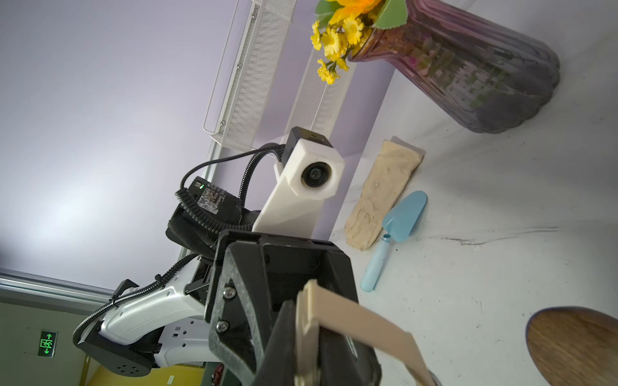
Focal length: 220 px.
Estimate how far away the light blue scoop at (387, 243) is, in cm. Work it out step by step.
Actual size ≈ 19.4 cm
Edges: (363, 290), (415, 191)
Size in the image = √((415 - 363)² + (290 - 191)²) = 112 px
Distance from the camera = focal length × actual size / size in the image = 220 × 19.4 / 112 = 38.1 cm
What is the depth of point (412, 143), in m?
0.436
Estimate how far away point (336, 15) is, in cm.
20.4
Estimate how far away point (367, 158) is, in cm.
59.8
